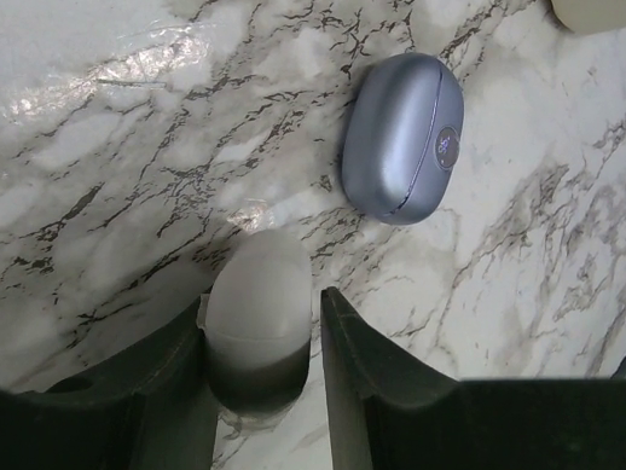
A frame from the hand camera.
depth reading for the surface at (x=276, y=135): 160 millimeters
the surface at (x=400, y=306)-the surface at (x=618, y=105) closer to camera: The surface at (x=400, y=306)
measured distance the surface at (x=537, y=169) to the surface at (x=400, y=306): 135 millimeters
